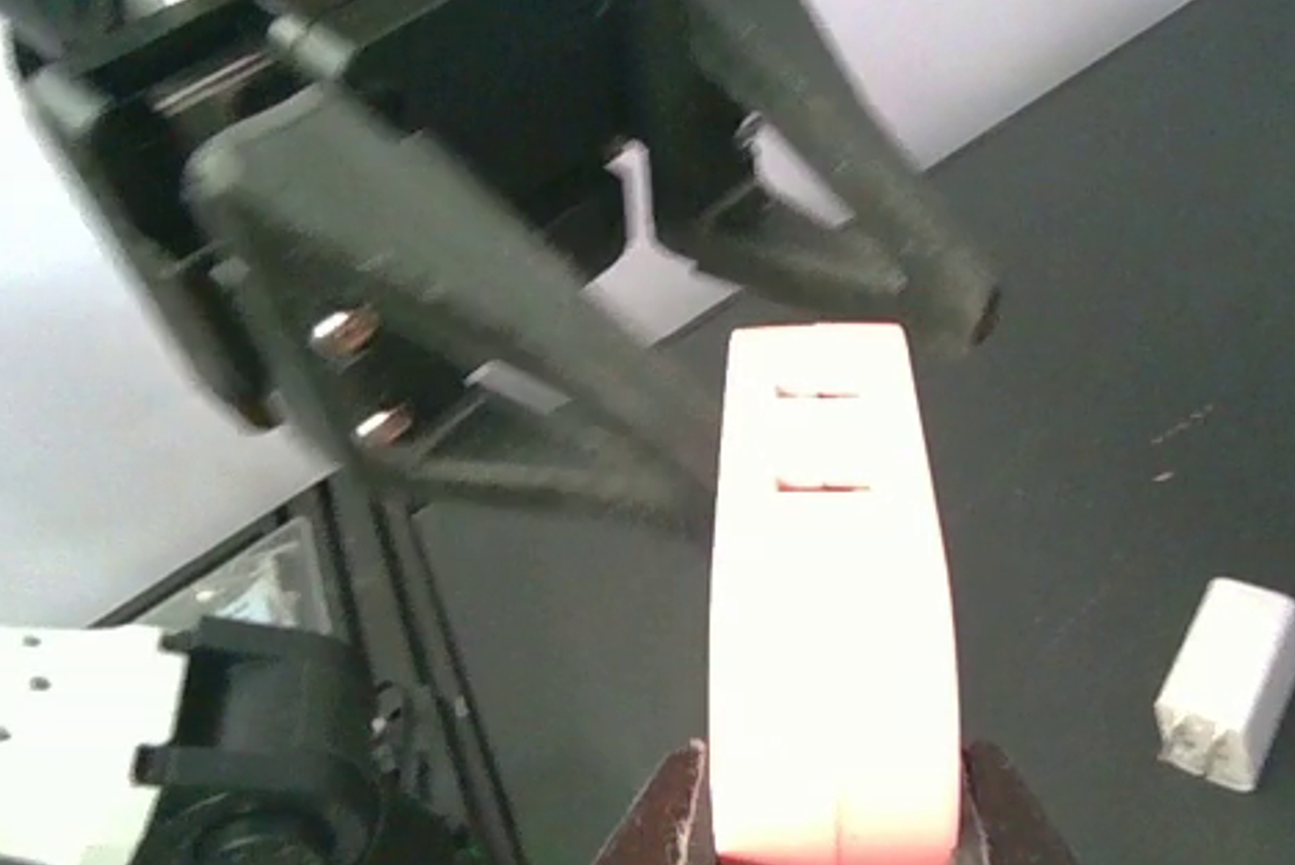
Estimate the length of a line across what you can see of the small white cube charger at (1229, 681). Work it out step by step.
True size ≈ 6.9 cm
Opposite edges: (1192, 776), (1267, 589)
Apparent size = √((1267 − 1192)² + (776 − 589)²) = 201 px
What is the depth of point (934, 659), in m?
0.07
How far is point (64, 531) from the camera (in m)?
0.62
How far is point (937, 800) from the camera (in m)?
0.07
